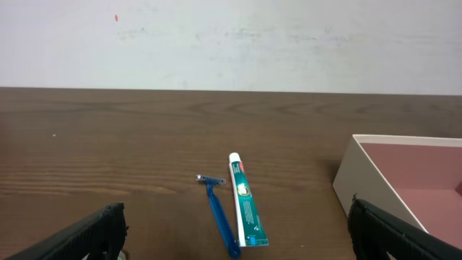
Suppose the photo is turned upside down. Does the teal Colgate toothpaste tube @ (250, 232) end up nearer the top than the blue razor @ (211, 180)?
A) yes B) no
A
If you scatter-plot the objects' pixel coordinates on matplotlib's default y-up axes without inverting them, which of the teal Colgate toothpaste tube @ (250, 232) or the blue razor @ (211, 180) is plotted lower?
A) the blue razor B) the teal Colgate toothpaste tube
A
